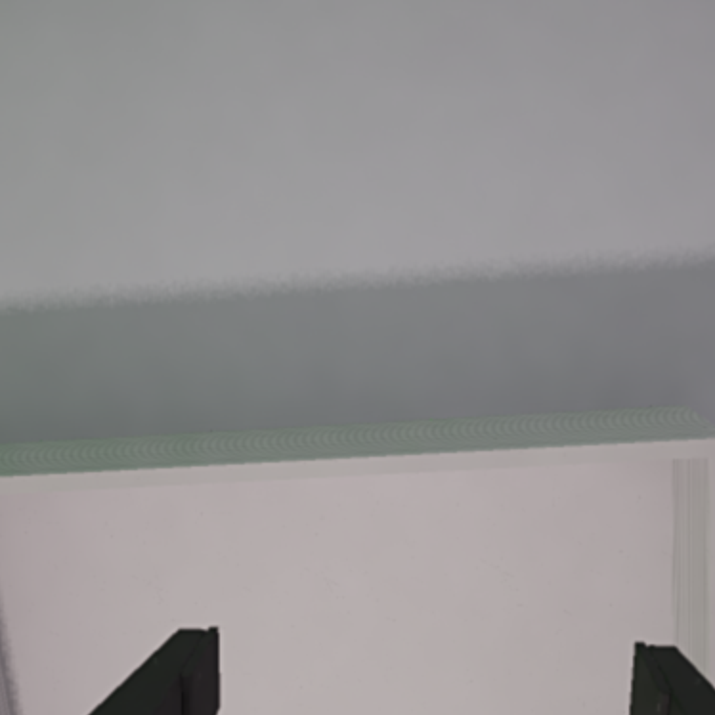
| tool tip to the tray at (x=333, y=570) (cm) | 15 |
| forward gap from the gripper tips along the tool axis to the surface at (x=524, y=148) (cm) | 14 |
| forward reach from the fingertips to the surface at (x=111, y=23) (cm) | 14 |
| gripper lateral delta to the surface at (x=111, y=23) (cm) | 11 to the left |
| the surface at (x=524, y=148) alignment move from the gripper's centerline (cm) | 3 to the right and 12 up |
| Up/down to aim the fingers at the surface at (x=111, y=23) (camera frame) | up |
